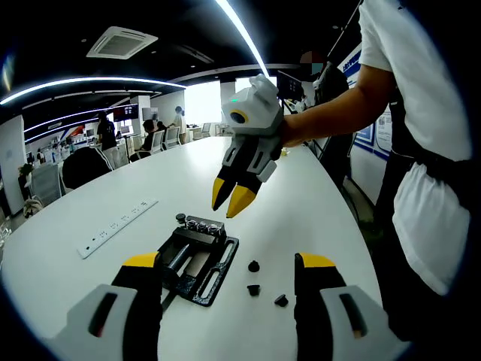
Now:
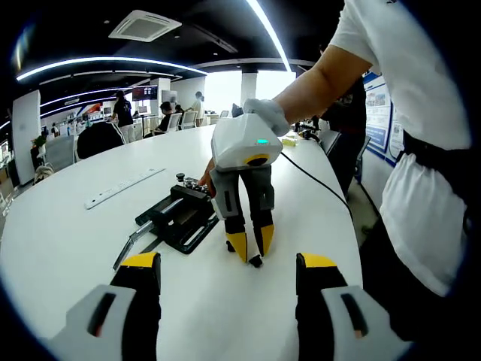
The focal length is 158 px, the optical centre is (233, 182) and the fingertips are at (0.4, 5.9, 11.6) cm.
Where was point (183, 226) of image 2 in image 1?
[196, 278]
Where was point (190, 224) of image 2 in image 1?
[203, 273]
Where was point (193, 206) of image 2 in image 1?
[202, 251]
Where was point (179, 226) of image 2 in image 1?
[192, 278]
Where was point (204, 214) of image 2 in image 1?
[215, 257]
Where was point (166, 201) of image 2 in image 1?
[170, 249]
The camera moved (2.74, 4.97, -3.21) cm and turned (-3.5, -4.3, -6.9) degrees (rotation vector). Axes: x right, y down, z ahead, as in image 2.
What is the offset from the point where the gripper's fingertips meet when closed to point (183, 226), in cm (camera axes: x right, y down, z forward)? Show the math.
In image 1: (196, 278)
Lens distortion: too large to triangulate
Depth ≈ 24.0 cm
Right of the camera ≈ -8.1 cm
Down from the camera ≈ 7.1 cm
From the fingertips = (right, down, depth) − fingertips = (-8.1, 7.1, 24.0) − (0.4, 5.9, 11.6) = (-8.5, 1.2, 12.4) cm
Between the fingers? no
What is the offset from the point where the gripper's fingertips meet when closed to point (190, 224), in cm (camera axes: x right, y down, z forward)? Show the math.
In image 1: (203, 273)
Lens distortion: too large to triangulate
Depth ≈ 25.6 cm
Right of the camera ≈ -7.3 cm
Down from the camera ≈ 7.2 cm
From the fingertips = (right, down, depth) − fingertips = (-7.3, 7.2, 25.6) − (0.4, 5.9, 11.6) = (-7.7, 1.3, 14.0) cm
Between the fingers? no
